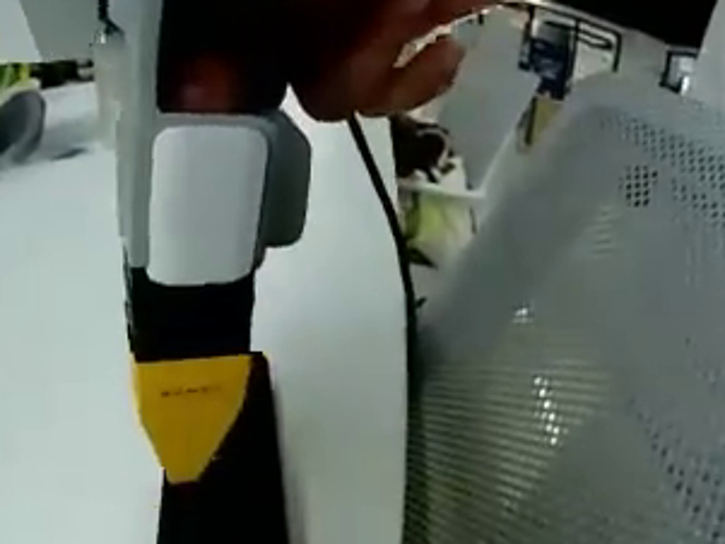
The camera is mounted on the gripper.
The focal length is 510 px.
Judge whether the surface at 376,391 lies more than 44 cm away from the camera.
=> No
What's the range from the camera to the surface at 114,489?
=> It's about 14.2 cm away.
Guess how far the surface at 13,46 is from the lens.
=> I'd say 9.5 cm.
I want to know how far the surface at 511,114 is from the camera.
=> It's 119.0 cm away.
